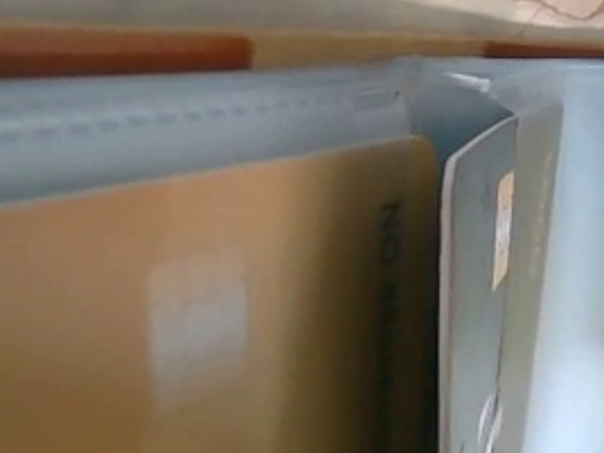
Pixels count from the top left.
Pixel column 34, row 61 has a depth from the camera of 67 mm.
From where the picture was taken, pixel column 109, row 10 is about 72 mm away.
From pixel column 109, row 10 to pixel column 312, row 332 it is 32 mm.
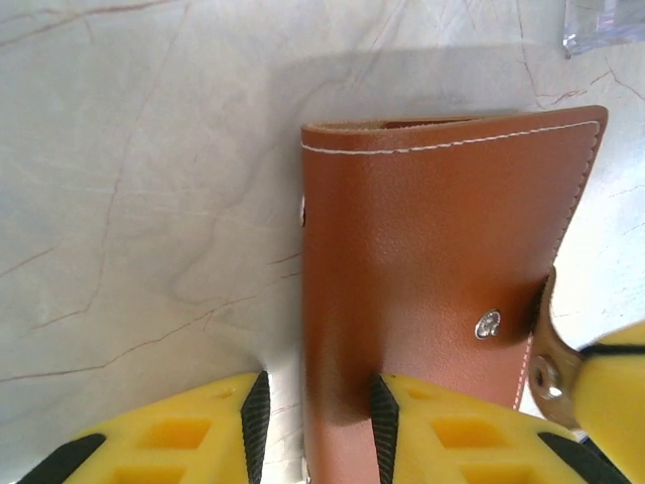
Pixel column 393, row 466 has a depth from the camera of 71 mm.
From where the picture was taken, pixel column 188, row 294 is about 74 mm away.
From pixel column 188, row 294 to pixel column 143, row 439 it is 25 mm.
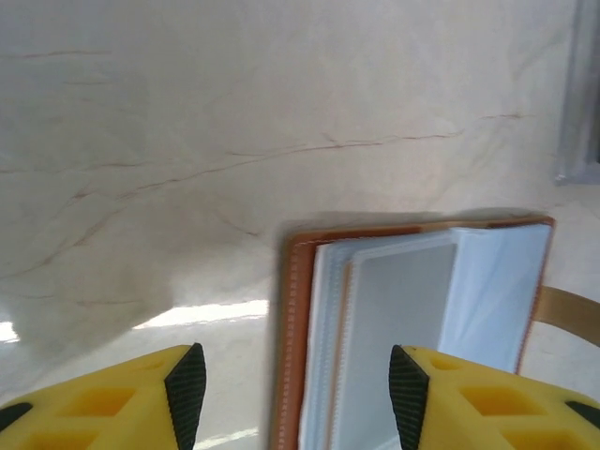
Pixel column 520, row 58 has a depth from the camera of 154 mm.
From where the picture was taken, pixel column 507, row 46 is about 148 mm away.
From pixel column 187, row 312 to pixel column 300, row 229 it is 44 mm.
